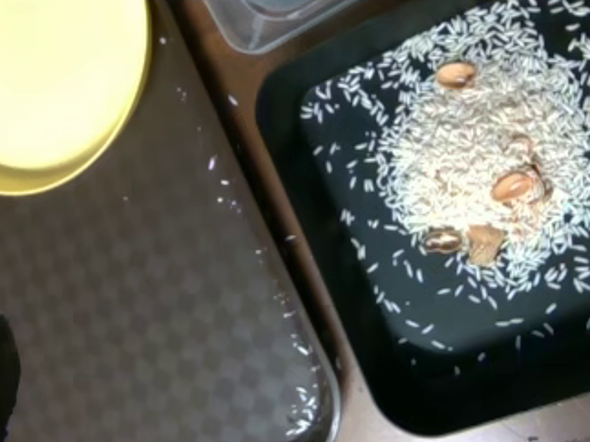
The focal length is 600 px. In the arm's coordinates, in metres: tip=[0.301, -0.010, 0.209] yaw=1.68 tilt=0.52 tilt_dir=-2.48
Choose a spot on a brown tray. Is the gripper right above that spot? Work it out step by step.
Brown tray: at (179, 389)
Where the gripper would land: (425, 225)
Gap right in the image: about -0.139 m
Gap up in the image: about -0.101 m
Image right, in the arm's axes = (cos(yaw), sin(yaw)) = (cos(1.68), sin(1.68)) = (-0.109, 0.994)
Image up, in the arm's axes = (-sin(yaw), cos(yaw)) = (-0.994, -0.109)
Move = gap right * image right + gap up * image up = -0.139 * (-0.109, 0.994) + (-0.101) * (-0.994, -0.109) = (0.116, -0.127) m
Goal = tip + move = (0.301, -0.010) + (0.116, -0.127) = (0.417, -0.137) m
Distance to move = sqrt(0.116^2 + (-0.127)^2) = 0.172 m
Lined up (within 0.02 m)? 0.172 >= 0.02, so no
